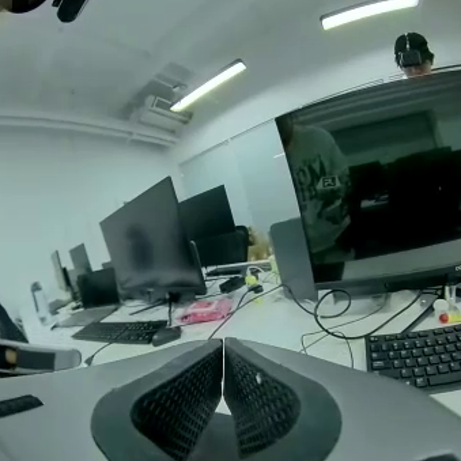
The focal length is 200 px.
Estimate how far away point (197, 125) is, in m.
3.31
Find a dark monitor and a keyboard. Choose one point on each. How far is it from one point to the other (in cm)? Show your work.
Dark monitor: at (146, 235), depth ≈ 70.8 cm
Keyboard: at (109, 332), depth ≈ 65.8 cm
Offset across the image ≈ 37.8 cm
Depth offset = 70.8 - 65.8 = 5.0 cm
Distance = √(offset across the image² + depth offset²) = √(37.8² + 5.0²) = 38.1 cm
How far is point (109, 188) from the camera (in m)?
2.88
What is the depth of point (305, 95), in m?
2.35
